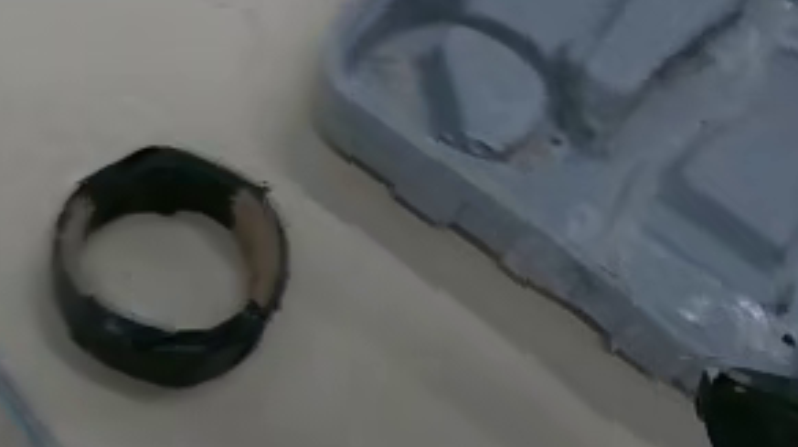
Does a leftward nudge carry the black tape roll toward the centre or away from the centre of the image? away from the centre
If an object sitting exactly at the photo's centre swapped places with the black tape roll, which way would that object move, right or left? left
